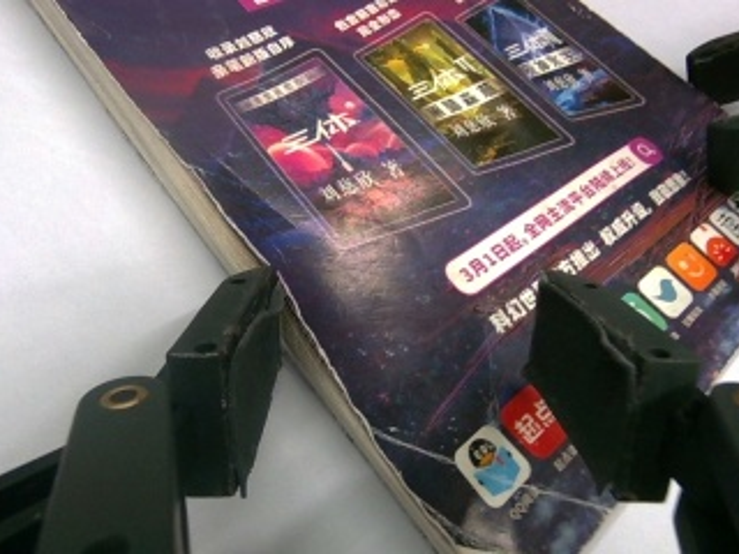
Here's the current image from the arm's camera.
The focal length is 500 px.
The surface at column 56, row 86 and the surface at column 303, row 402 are 112 mm apart.
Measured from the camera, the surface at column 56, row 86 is 136 mm away.
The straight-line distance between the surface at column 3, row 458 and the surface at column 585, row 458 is 102 mm.
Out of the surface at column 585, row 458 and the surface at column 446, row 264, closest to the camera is the surface at column 585, row 458.
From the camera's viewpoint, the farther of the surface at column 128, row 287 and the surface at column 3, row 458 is the surface at column 128, row 287.
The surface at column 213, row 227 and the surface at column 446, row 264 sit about 53 mm from each other.
